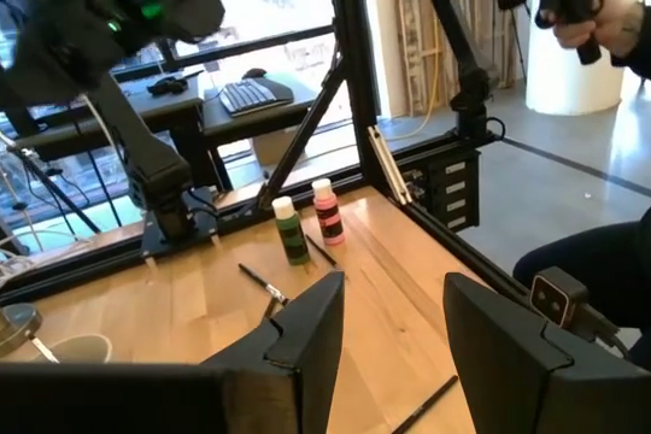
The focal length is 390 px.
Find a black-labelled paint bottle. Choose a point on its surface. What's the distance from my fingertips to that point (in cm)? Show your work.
Where the fingertips would meet: pixel (393, 289), depth ~ 11.0 cm
Black-labelled paint bottle: pixel (287, 217), depth ~ 53.6 cm
Forward = object depth - fingertip depth = 53.6 - 11.0 = 42.6 cm
Right of the fingertips ~ -10.5 cm
Down from the fingertips ~ -2.4 cm
Straight-line distance = sqrt(forward**2 + right**2 + down**2) = sqrt(42.6**2 + (-10.5)**2 + (-2.4)**2) = 43.9 cm
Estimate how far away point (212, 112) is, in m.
1.15
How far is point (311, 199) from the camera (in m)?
0.72
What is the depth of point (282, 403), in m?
0.05
